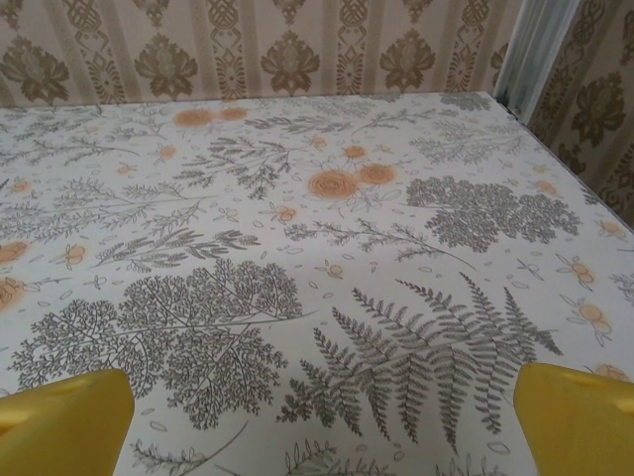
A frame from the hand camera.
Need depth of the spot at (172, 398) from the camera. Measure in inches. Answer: 7.5in from the camera.
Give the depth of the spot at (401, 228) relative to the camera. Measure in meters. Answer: About 0.283m.
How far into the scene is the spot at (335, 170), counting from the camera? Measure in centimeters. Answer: 33.7cm from the camera.
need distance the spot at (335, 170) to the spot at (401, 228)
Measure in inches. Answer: Approximately 3.5in.
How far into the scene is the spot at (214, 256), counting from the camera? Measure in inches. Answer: It's about 10.2in away.
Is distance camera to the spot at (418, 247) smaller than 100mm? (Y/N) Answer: N.
